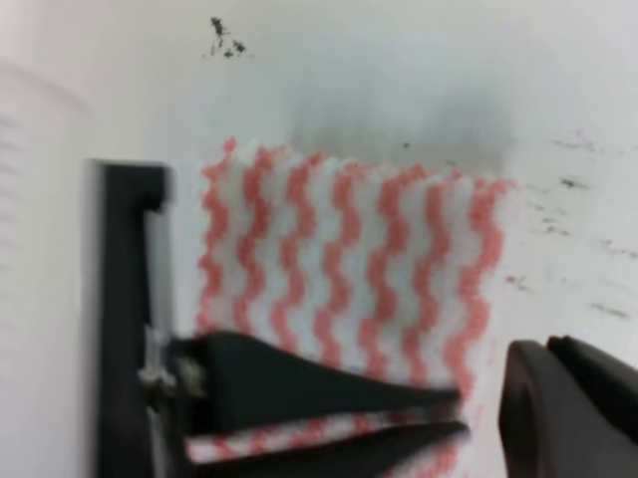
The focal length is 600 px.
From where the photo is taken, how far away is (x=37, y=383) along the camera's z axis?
0.251m

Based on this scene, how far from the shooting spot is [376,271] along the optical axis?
18.3 centimetres

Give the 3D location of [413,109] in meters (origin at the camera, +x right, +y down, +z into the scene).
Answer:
(0.034, -0.048, 0.196)

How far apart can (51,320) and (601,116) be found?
21.0 cm

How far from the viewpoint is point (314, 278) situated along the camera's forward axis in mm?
193

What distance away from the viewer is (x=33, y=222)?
23.9cm

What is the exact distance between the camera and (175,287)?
228 mm

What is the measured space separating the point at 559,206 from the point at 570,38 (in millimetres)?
50

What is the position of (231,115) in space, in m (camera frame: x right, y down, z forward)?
(-0.027, -0.049, 0.211)

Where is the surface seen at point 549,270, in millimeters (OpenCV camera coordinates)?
(77, 4, 194)

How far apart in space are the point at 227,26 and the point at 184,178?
5.4cm

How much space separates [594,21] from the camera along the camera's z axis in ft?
0.591

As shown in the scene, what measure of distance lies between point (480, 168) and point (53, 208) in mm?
159

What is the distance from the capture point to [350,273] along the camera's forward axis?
0.614 ft

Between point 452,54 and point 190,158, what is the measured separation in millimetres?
95

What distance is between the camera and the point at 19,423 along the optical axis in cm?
25.6

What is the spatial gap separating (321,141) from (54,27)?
0.109m

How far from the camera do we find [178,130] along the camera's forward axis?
0.217m
